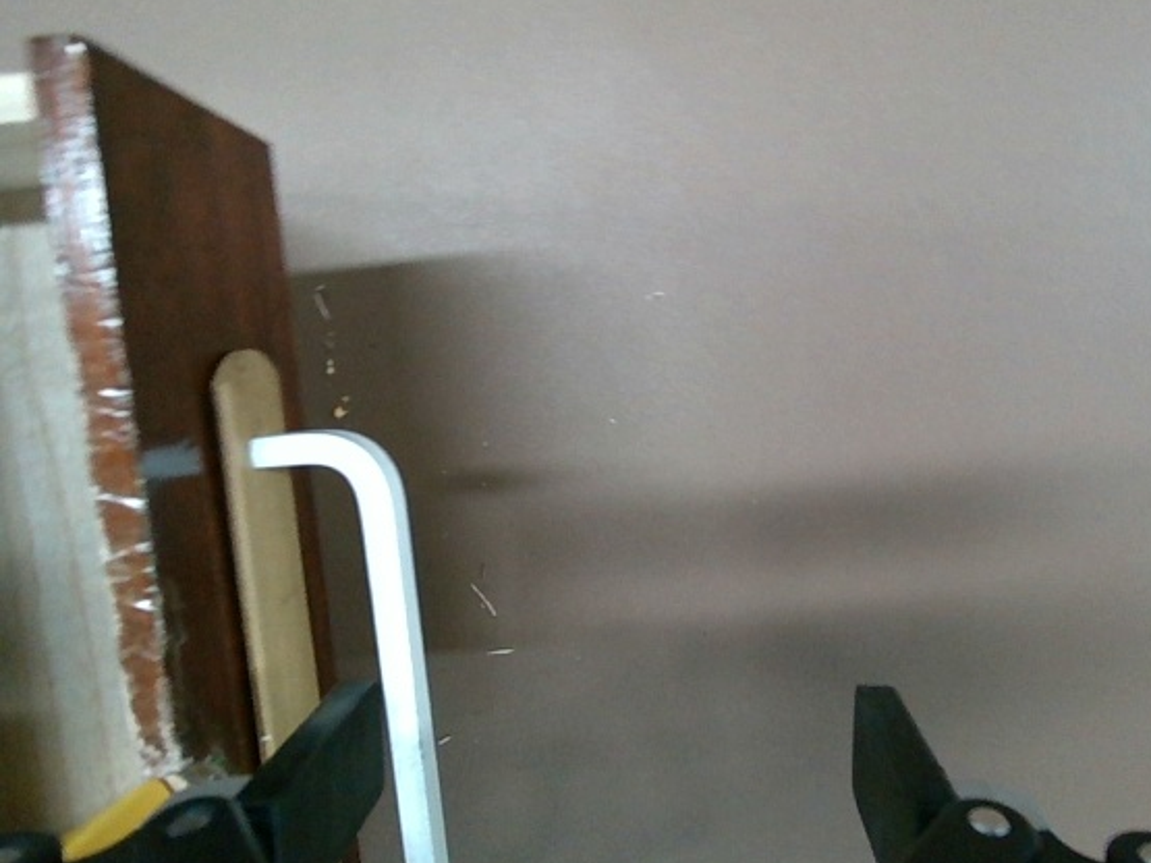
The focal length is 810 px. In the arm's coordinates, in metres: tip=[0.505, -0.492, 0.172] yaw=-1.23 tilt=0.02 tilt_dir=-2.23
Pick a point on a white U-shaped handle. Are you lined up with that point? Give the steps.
White U-shaped handle: at (366, 465)
Going straight down, the gripper lands at: (642, 502)
Gap right in the picture ≈ -0.054 m
Gap up in the picture ≈ 0.049 m
Picture right, in the arm's axes = (cos(yaw), sin(yaw)) = (cos(-1.23), sin(-1.23)) = (0.334, -0.942)
Picture up, in the arm's axes = (-sin(yaw), cos(yaw)) = (0.942, 0.334)
Move = gap right × picture right + gap up × picture up = -0.054 × (0.334, -0.942) + 0.049 × (0.942, 0.334) = (0.028, 0.067) m
New position = tip + move = (0.505, -0.492) + (0.028, 0.067) = (0.533, -0.425) m
Length of the move = √(0.028² + 0.067²) = 0.073 m
Lined up (within 0.02 m)? 0.073 ≥ 0.02, so no
